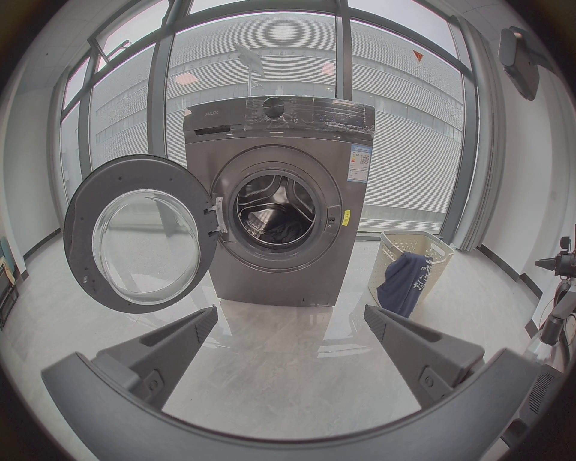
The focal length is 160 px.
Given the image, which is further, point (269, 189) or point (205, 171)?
point (269, 189)

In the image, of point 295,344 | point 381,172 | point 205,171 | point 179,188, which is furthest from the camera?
point 381,172

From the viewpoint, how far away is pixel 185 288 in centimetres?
36.7

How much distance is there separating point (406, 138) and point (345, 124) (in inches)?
46.35

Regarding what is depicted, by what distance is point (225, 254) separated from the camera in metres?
0.584

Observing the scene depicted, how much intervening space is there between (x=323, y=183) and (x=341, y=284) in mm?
432

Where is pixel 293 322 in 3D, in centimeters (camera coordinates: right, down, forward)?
(2.4, 41.8, 64.1)

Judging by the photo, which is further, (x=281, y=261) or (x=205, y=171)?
(x=281, y=261)

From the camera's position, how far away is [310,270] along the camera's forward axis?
59.9 cm

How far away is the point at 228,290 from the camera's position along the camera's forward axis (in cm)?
67.6

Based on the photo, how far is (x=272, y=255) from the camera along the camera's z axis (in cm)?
57.9

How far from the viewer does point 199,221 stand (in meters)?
0.438

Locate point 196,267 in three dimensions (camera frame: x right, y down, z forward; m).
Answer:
(-0.245, 0.100, 0.374)

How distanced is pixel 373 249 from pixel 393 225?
0.431 meters

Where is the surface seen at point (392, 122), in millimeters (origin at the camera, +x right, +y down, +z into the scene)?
(857, -879, 965)

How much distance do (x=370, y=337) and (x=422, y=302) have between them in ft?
1.443

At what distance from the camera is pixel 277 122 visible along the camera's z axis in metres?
0.373

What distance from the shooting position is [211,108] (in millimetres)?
358

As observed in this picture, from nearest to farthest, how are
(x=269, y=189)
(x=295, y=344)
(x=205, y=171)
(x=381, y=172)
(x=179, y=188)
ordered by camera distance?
1. (x=179, y=188)
2. (x=205, y=171)
3. (x=295, y=344)
4. (x=269, y=189)
5. (x=381, y=172)

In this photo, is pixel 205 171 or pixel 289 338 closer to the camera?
pixel 205 171

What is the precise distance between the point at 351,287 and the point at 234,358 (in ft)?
2.299

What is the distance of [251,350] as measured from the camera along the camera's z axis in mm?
512

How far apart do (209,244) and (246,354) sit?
0.446 m
